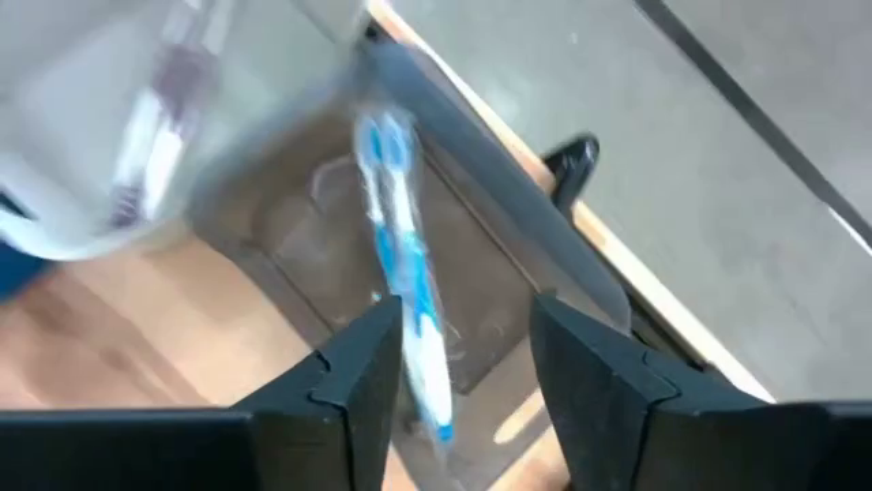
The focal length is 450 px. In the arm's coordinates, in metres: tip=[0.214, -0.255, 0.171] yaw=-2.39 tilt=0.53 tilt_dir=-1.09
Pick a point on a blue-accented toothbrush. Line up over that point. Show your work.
Blue-accented toothbrush: at (409, 273)
Where the gripper would land: (414, 312)
Error right in the image ≈ -0.003 m
Error up in the image ≈ 0.022 m
Image right, in the arm's axes = (cos(yaw), sin(yaw)) = (cos(-2.39), sin(-2.39)) = (-0.731, -0.683)
Image up, in the arm's axes = (-sin(yaw), cos(yaw)) = (0.683, -0.731)
Move = error right * image right + error up * image up = -0.003 * (-0.731, -0.683) + 0.022 * (0.683, -0.731) = (0.017, -0.014) m
Goal = tip + move = (0.214, -0.255) + (0.017, -0.014) = (0.231, -0.269) m
Distance to move = sqrt(0.017^2 + (-0.014)^2) = 0.022 m
Lined up before the move (within 0.02 m)? 0.022 >= 0.02, so no
